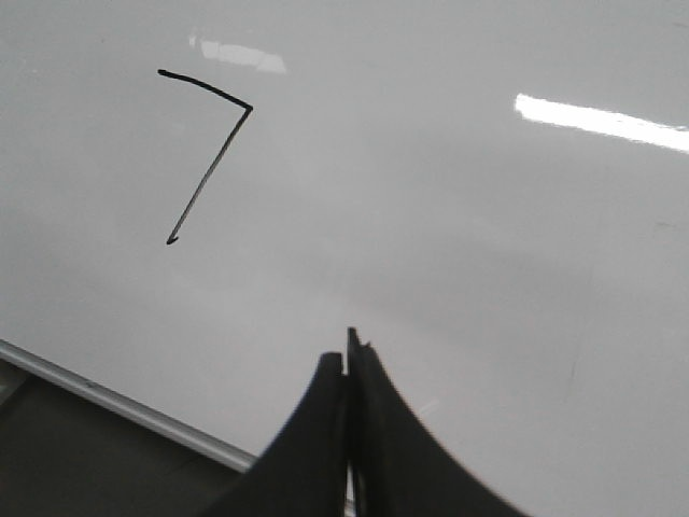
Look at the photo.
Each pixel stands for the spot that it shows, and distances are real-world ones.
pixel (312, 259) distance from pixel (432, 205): 9.0 centimeters
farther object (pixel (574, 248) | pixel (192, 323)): Pixel (192, 323)
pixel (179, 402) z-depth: 41.8 centimeters
